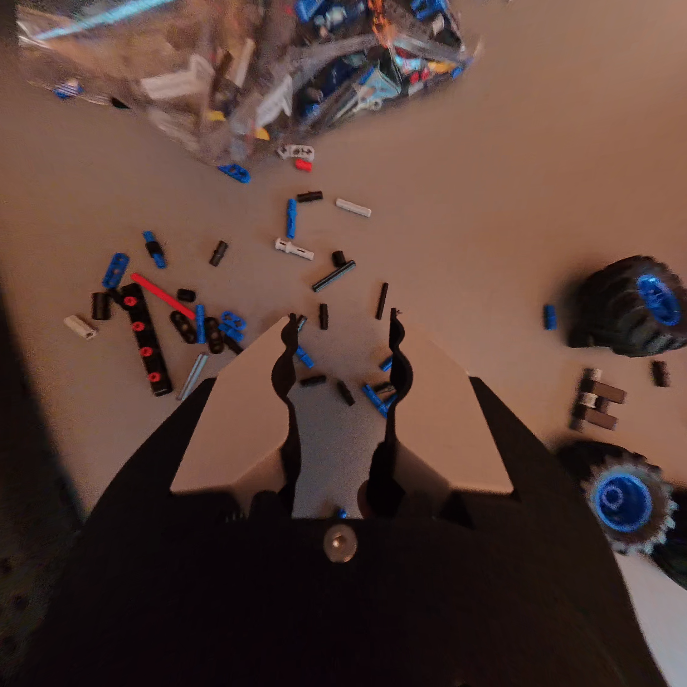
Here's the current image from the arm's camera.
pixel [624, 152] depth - 195 mm
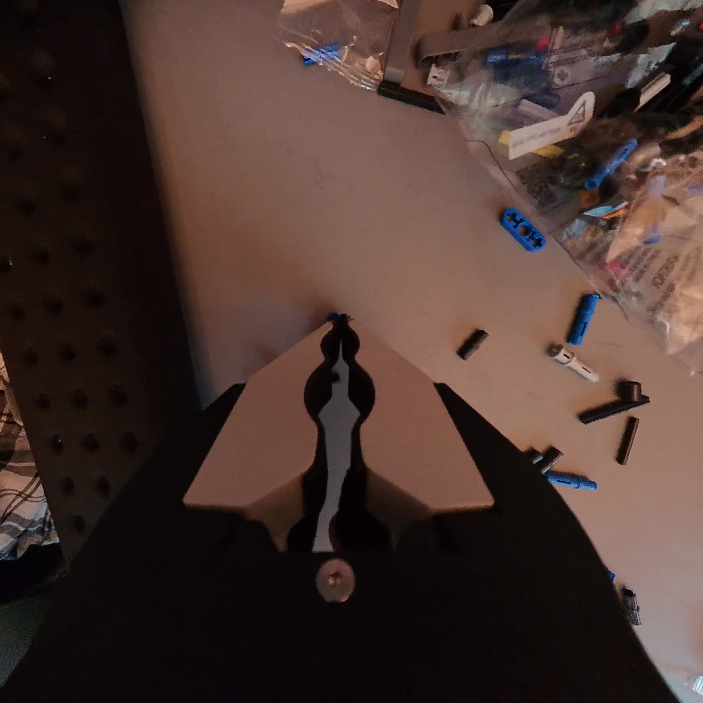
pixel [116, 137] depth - 132 mm
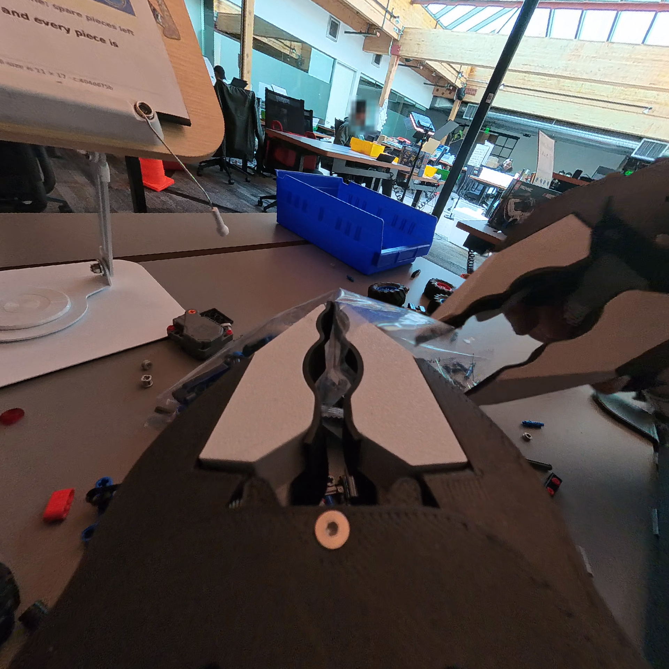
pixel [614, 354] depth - 120 mm
